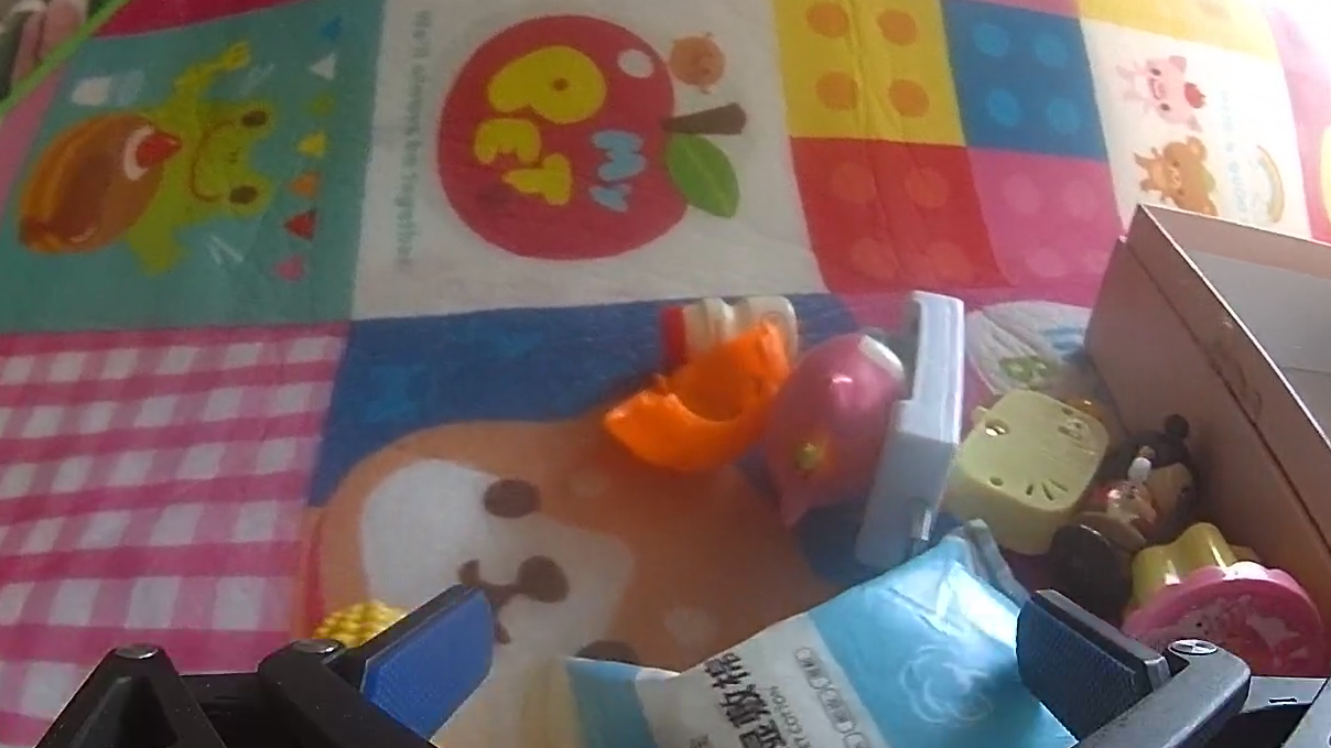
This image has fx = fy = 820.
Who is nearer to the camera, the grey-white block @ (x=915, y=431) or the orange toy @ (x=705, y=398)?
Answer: The grey-white block.
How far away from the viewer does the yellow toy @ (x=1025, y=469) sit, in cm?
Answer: 22.5 cm.
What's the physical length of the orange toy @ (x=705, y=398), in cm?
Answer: 5.9 cm.
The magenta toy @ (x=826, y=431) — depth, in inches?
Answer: 8.4 in.
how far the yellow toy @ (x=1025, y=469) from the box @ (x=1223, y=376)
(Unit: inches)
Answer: 2.9 in.
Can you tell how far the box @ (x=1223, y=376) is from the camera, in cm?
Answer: 22.5 cm.
